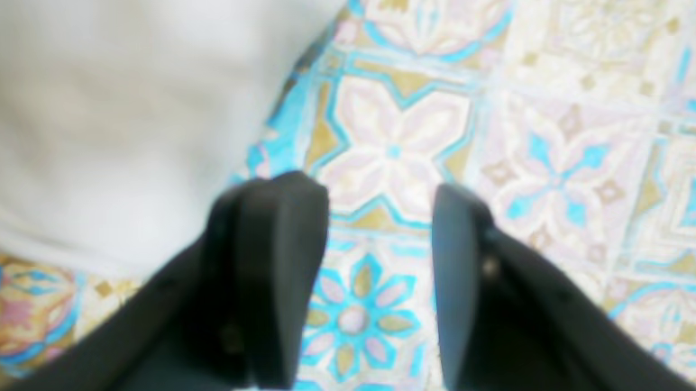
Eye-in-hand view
[request] Which one is closer up, pixel (24, 296) or pixel (96, 377)? Tell me briefly.
[reply] Should be pixel (96, 377).
[request] How far does the camera sit from pixel (307, 122)? A rough figure will do. Tell me briefly.
[reply] It's roughly 24 centimetres from the lens.
[request] Find the real distance, not the image one, between pixel (307, 122) and pixel (24, 296). A rough figure will do. Tell me briefly.
[reply] Around 16 centimetres.
[request] Please tell me the depth of pixel (380, 127) as seen from the camera. A rough figure will do. Tell me briefly.
[reply] Maybe 25 centimetres.
[request] Find the depth of pixel (346, 91). A rough figure will do. Tell me briefly.
[reply] That's 24 centimetres.
[request] In this picture, how far from the camera is pixel (26, 260)? A rough figure will do. Tell me briefly.
[reply] 23 centimetres.
[request] what depth is pixel (50, 239) at
A rough figure will do. Tell me briefly.
[reply] About 23 centimetres.
